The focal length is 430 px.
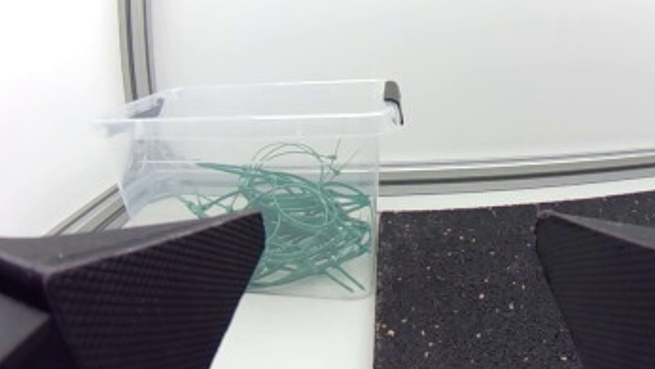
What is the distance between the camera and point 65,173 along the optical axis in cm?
48.7

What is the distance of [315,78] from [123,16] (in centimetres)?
31.5

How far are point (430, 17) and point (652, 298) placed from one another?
22.60 inches

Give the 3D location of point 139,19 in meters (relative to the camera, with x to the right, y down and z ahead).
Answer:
(-0.296, -0.233, 0.575)

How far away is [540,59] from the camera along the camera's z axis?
0.551 metres

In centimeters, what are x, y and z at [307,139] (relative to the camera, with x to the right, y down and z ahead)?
(-1.5, -3.3, 31.3)

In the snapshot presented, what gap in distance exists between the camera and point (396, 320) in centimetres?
33.4

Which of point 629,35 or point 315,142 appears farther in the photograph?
point 629,35

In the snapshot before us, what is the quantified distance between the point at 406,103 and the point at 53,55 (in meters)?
0.493

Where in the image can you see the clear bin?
[256,150]

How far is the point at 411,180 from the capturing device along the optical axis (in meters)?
0.603

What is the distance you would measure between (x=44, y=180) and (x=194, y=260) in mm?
499

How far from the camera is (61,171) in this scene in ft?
1.574

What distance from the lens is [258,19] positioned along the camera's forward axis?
586 millimetres

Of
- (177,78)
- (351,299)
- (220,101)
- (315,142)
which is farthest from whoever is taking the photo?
(177,78)

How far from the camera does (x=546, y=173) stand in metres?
0.573

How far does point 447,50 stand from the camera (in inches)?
22.30

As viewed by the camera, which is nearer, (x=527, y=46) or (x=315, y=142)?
(x=315, y=142)
